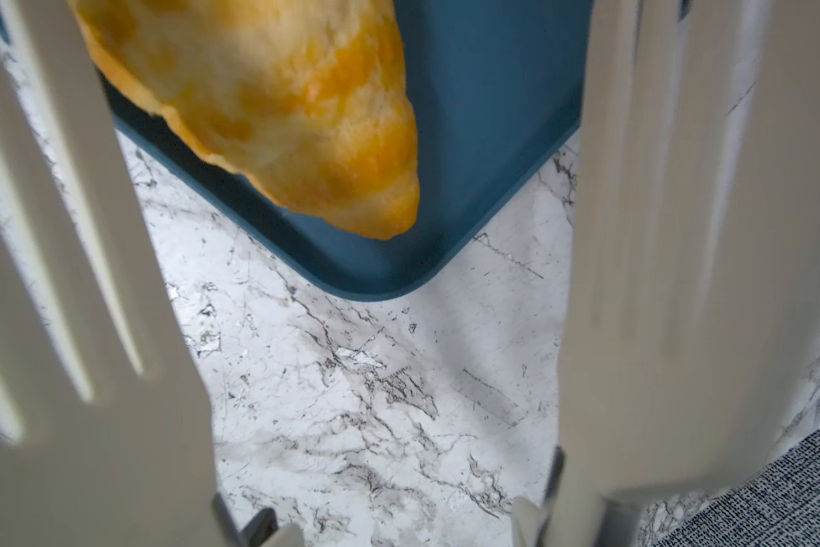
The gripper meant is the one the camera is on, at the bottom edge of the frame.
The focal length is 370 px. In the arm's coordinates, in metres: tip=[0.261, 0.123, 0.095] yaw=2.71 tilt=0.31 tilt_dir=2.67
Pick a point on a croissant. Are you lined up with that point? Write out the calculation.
Croissant: at (288, 97)
Going straight down, the gripper lands at: (351, 352)
Offset right in the picture: about -0.015 m
Offset up in the picture: about 0.090 m
Picture right, in the arm's axes = (cos(yaw), sin(yaw)) = (cos(2.71), sin(2.71)) = (-0.908, 0.418)
Picture up, in the arm's axes = (-sin(yaw), cos(yaw)) = (-0.418, -0.908)
Move = offset right * picture right + offset up * picture up = -0.015 * (-0.908, 0.418) + 0.090 * (-0.418, -0.908) = (-0.024, -0.088) m
New position = tip + move = (0.261, 0.123) + (-0.024, -0.088) = (0.237, 0.035) m
Length of the move = sqrt((-0.024)^2 + (-0.088)^2) = 0.091 m
Lined up (within 0.02 m)? 0.091 >= 0.02, so no
